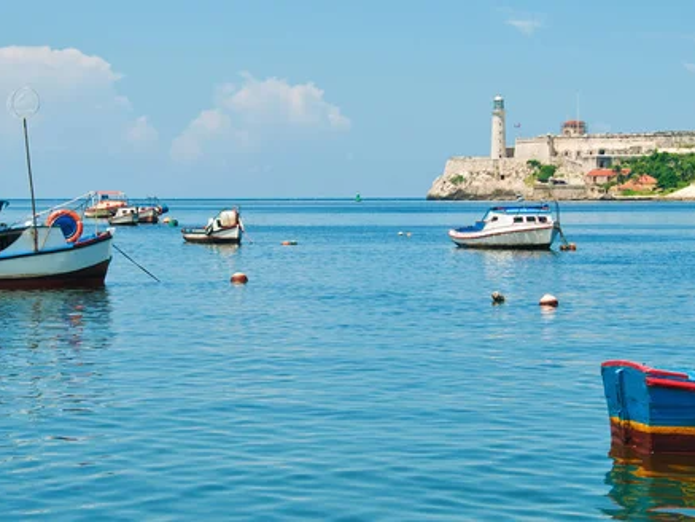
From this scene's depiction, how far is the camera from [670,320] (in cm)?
2772

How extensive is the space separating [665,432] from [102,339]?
15.0 metres

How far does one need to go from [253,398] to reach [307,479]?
4.85 metres

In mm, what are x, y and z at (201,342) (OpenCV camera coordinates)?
(-3089, 1731, 24369)

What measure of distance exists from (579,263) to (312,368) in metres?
33.1

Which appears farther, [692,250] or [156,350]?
[692,250]

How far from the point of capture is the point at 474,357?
21.7 meters

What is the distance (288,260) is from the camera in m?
56.9

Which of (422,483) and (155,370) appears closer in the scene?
(422,483)

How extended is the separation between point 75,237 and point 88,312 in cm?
707

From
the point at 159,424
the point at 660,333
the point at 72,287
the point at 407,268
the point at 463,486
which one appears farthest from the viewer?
the point at 407,268

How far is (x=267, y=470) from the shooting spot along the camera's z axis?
13040mm

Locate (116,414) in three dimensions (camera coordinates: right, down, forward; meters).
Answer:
(-3.27, 2.18, 16.39)

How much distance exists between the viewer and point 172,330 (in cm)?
2680

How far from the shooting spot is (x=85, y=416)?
1637 centimetres

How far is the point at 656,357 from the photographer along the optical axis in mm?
21554

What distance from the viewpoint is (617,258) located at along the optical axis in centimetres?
5517

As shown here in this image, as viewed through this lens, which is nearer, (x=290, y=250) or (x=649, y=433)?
(x=649, y=433)

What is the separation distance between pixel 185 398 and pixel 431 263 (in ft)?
118

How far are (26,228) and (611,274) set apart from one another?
21.8 meters

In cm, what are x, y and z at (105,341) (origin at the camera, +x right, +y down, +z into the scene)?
(-522, 173, 2496)

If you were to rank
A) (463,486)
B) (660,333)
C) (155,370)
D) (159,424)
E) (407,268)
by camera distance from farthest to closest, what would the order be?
(407,268)
(660,333)
(155,370)
(159,424)
(463,486)

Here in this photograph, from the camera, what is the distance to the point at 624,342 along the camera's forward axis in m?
23.5
